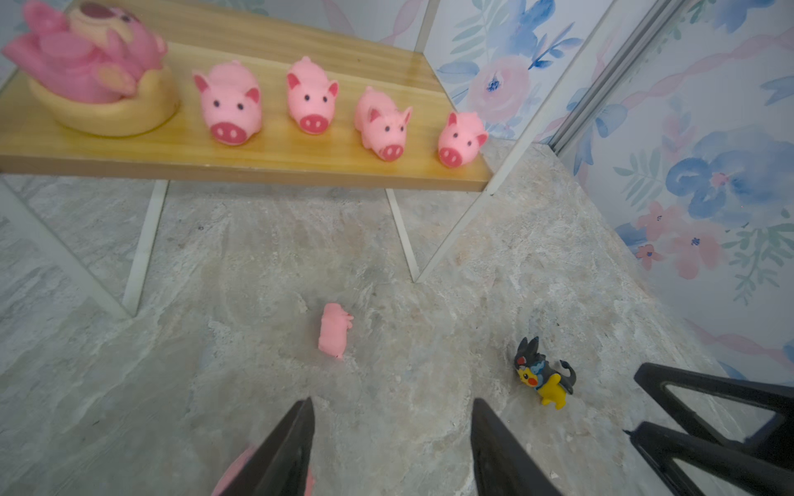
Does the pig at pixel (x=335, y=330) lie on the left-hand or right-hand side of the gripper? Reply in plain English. With respect to the fingers, the pig at pixel (x=335, y=330) is located on the left.
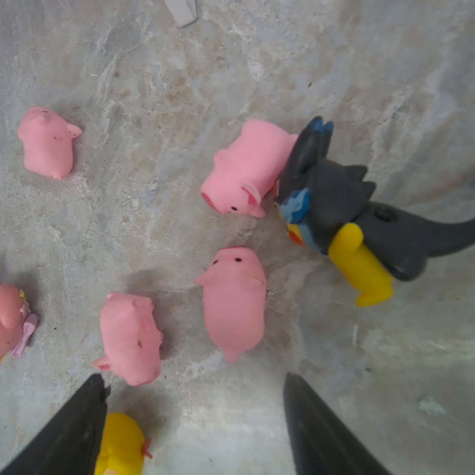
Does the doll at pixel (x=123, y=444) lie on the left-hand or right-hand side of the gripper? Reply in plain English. With respect to the fingers, the doll at pixel (x=123, y=444) is located on the left.
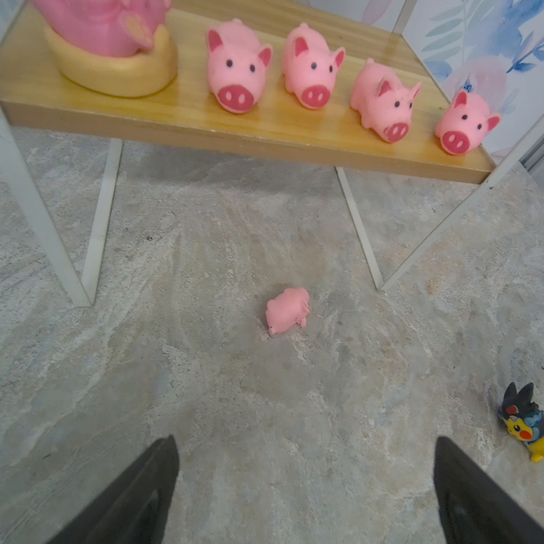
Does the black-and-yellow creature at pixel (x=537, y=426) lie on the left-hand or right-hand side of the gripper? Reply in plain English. With respect to the fingers, the black-and-yellow creature at pixel (x=537, y=426) is located on the right.
